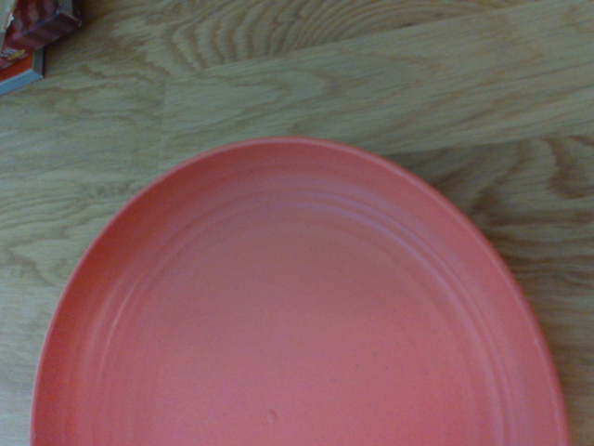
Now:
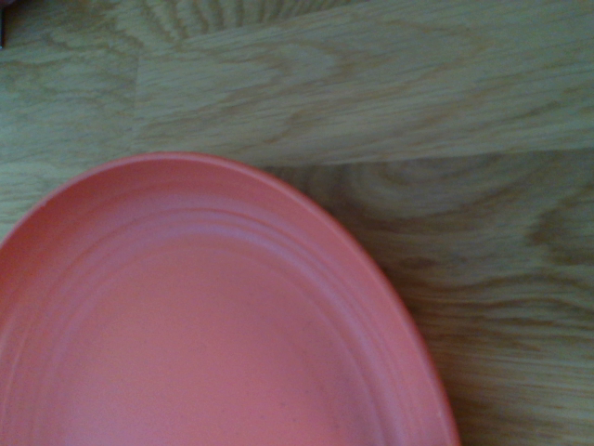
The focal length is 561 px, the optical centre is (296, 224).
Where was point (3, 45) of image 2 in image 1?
[43, 74]
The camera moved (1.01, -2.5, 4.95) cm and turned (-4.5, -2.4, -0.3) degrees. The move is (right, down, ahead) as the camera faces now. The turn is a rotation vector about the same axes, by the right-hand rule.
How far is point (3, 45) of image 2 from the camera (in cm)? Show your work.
Same point in image 1: (43, 74)
Lens distortion: small
With the camera's turn undone = (43, 74) rotated by (4.5, 2.4, 0.3) degrees = (66, 28)
Disparity in x = 66 − 3 = 63 px
Pixels from centre = 66 − 296 = -230 px
Depth = (focal length × move right − pixels from centre × move ahead) / disparity = (561 × 1.01 − (-230) × 4.95) / 63 = (566.61 − (-1138.5)) / 63 = 1705.11 / 63 = 27.1 cm
